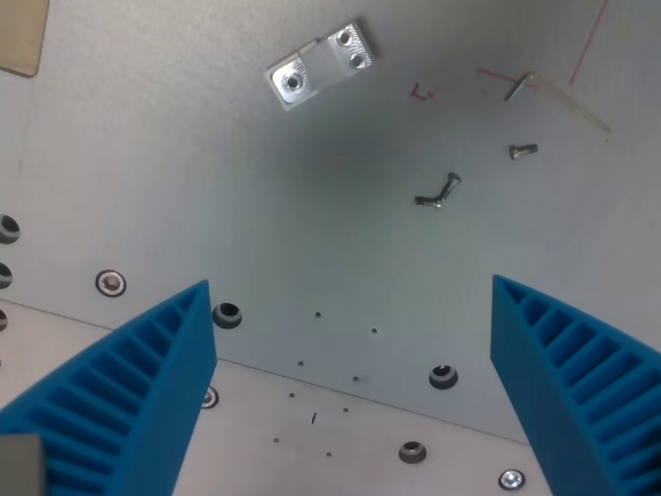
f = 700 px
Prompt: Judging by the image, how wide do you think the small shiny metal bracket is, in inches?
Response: Looks like 0.9 in.

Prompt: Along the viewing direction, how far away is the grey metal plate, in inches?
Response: That's 15.1 in.

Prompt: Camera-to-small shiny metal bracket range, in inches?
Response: The camera is 13.3 in from the small shiny metal bracket.

